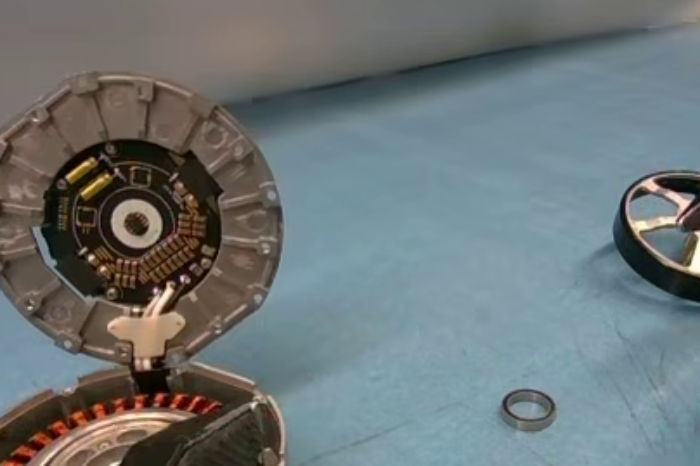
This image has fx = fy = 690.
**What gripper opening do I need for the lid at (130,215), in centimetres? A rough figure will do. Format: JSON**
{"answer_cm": 8}

